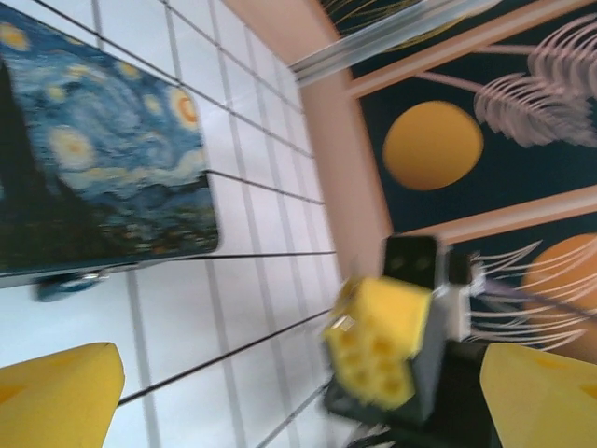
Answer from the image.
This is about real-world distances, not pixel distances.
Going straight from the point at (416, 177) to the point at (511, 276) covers 24.9 cm.
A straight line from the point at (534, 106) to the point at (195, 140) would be 64.6 cm long.
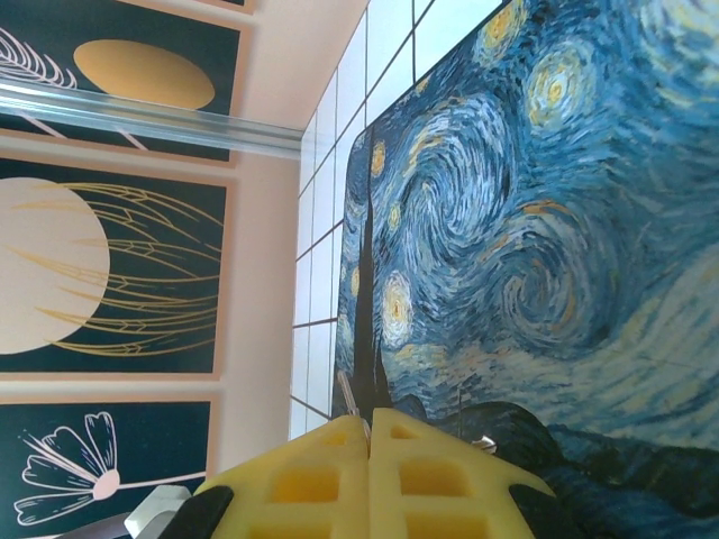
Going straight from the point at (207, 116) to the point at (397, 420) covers 73.7 cm.
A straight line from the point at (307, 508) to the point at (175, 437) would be 69.4 cm long.
